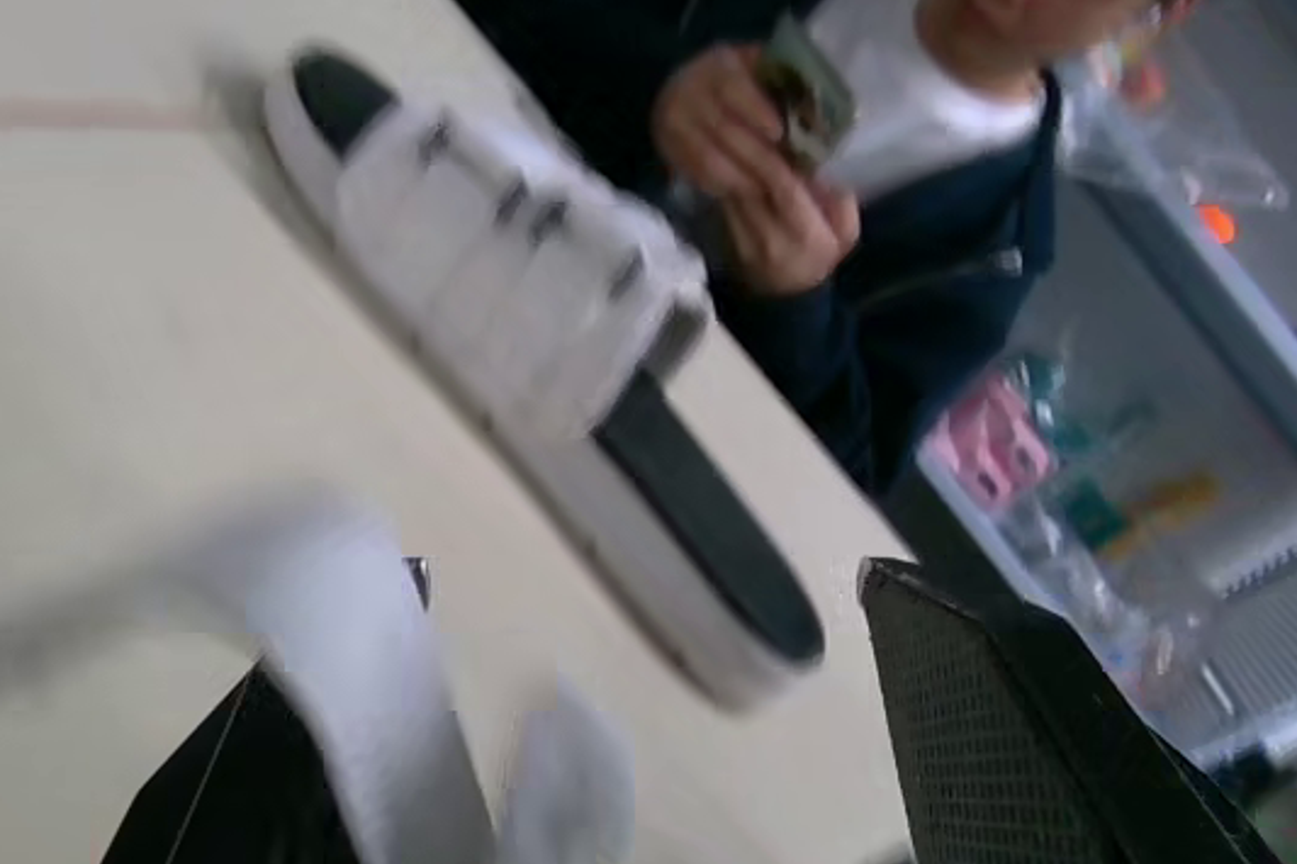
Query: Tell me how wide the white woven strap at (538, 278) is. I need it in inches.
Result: I'd say 2.9 inches.
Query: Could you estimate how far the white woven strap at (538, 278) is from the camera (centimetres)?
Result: 28.7 centimetres, roughly.
